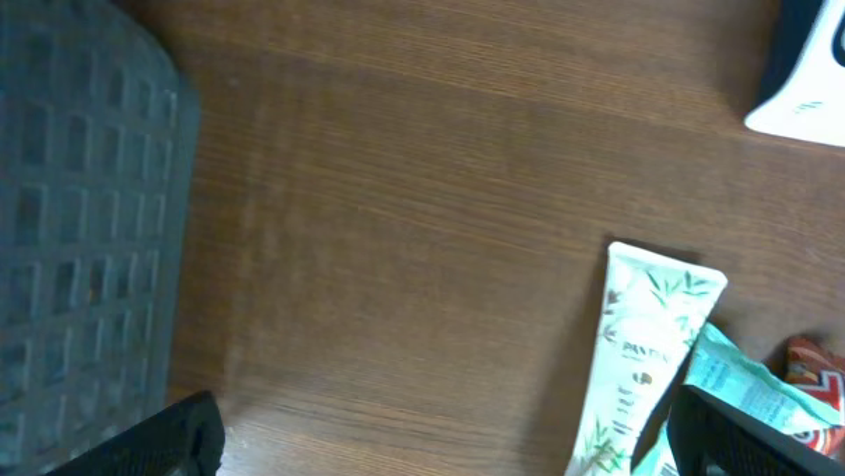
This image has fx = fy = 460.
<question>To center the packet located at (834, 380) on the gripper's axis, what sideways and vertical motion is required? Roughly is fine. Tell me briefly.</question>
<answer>It's 251 mm right and 130 mm down.</answer>
